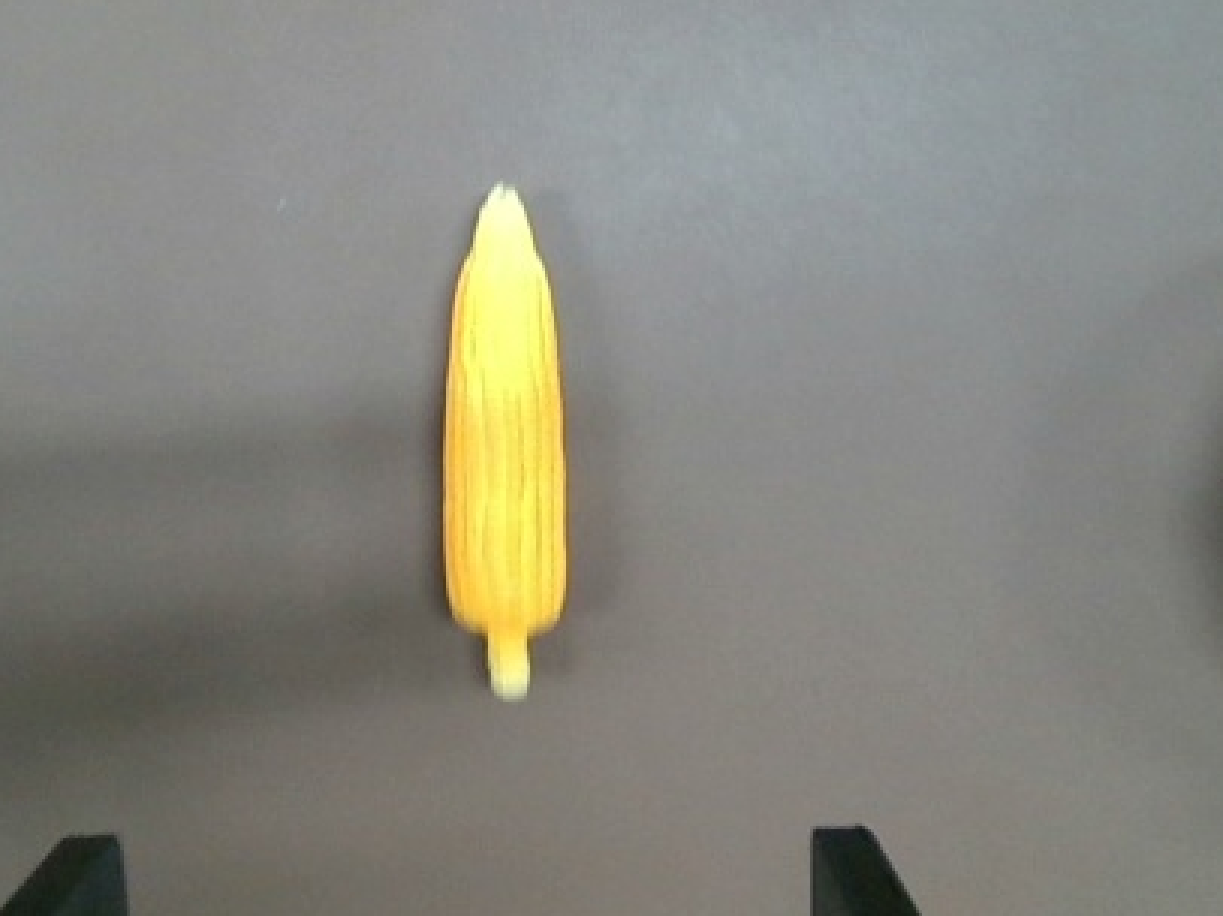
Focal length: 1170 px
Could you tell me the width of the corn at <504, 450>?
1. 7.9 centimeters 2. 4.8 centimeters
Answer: 2. 4.8 centimeters
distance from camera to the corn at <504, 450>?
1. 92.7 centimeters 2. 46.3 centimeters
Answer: 2. 46.3 centimeters
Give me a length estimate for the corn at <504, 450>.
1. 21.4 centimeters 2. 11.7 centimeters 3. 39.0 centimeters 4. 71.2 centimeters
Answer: 1. 21.4 centimeters
